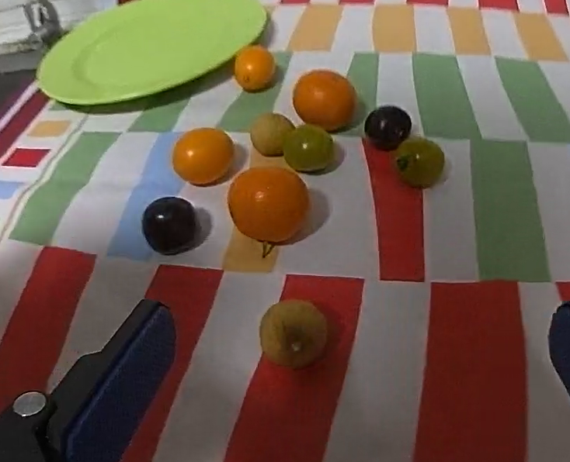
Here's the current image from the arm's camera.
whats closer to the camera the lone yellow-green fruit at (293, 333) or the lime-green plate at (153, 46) the lone yellow-green fruit
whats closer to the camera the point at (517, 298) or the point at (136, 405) the point at (136, 405)
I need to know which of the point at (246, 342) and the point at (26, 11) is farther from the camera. the point at (26, 11)
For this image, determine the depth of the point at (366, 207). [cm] 25.1 centimeters
